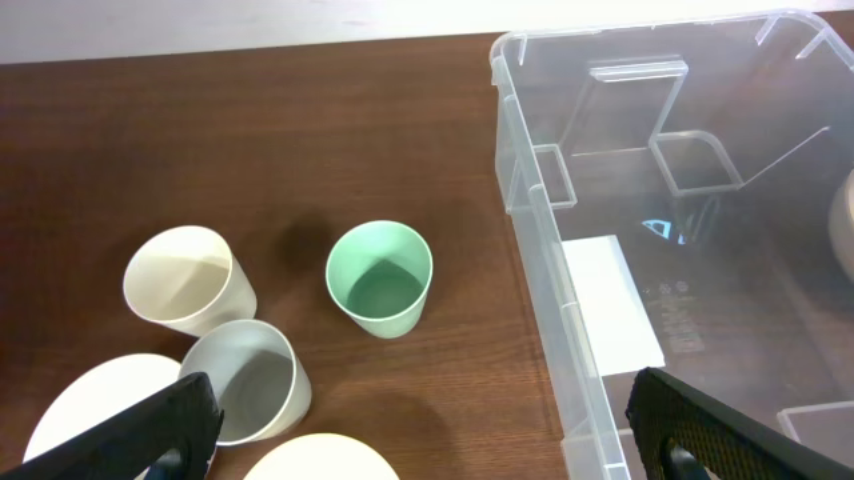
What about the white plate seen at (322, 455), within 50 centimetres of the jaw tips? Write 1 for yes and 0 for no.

1

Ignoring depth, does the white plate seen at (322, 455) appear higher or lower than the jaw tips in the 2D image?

Lower

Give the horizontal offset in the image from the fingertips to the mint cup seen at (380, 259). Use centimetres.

3.9 centimetres to the left

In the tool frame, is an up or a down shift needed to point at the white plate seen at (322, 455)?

Down

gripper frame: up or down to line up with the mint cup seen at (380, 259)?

Down

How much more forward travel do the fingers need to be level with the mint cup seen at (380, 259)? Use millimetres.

About 254 millimetres

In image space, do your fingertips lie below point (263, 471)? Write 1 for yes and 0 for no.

0

